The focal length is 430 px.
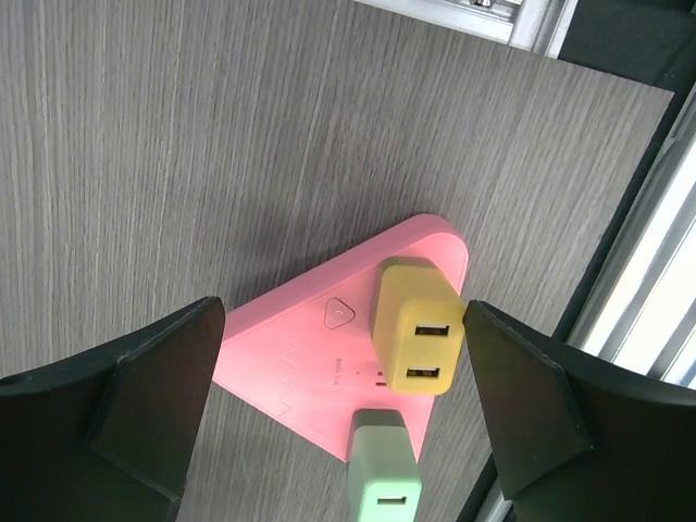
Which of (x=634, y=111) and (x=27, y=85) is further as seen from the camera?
(x=27, y=85)

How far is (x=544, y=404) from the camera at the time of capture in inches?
3.54

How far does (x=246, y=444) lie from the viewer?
0.912 ft

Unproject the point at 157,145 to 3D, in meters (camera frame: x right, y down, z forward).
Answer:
(-0.098, -0.059, 0.216)

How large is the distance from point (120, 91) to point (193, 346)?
6.08 inches

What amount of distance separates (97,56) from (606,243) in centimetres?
26.6

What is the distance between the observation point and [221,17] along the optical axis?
0.19 m

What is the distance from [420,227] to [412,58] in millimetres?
77

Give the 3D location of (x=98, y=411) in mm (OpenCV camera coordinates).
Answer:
(-46, 27, 76)

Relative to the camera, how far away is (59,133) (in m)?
0.22

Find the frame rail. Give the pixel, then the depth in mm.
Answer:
(636, 250), 209 mm

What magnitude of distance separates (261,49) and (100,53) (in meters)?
0.08

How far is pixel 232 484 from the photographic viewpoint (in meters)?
0.29

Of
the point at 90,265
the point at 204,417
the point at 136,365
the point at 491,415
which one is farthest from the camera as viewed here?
the point at 204,417

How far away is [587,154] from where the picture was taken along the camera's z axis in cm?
19.8

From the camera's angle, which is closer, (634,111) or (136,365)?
(136,365)

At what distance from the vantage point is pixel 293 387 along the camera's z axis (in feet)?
0.68

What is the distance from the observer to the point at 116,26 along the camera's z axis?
19.8cm
